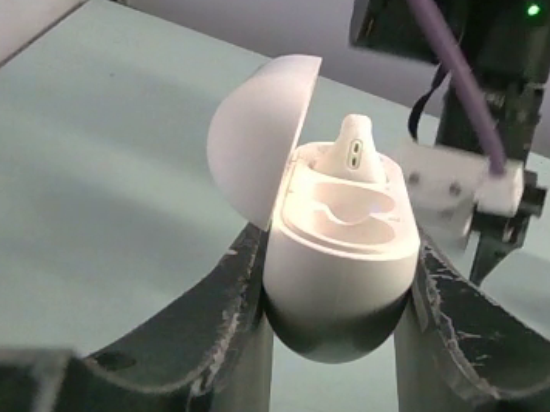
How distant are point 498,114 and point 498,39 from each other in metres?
0.043

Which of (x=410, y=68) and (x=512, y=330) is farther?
(x=410, y=68)

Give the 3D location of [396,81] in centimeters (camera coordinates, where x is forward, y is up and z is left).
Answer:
(86.1, 16.6, -16.1)

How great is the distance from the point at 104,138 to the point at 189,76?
0.147 m

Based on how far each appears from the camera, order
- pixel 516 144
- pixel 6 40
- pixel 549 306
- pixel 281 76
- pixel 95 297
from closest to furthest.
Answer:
pixel 281 76, pixel 516 144, pixel 95 297, pixel 549 306, pixel 6 40

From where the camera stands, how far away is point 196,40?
0.841 m

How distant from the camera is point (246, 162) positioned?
0.340 feet

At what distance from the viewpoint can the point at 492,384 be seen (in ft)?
0.208

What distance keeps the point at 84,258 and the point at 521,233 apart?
371 mm

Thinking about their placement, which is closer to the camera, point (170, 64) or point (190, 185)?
point (190, 185)

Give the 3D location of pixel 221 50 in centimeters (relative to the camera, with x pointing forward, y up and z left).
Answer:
(83.7, 19.7, 6.5)

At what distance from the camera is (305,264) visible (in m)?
0.100

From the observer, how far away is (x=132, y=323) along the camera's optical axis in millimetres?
546

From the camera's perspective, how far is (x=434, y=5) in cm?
35.2

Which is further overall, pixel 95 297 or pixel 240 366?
pixel 95 297

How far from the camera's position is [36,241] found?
585mm

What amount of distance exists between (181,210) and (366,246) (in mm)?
547

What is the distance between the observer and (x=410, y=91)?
0.863 metres

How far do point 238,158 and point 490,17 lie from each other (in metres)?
0.295

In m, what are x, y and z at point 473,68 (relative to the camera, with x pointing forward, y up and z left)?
(0.366, 0.079, -0.114)

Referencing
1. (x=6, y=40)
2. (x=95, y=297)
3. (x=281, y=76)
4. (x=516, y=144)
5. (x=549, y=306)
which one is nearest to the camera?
(x=281, y=76)

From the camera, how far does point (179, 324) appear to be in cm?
9.1

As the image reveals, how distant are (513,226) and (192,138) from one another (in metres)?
0.429
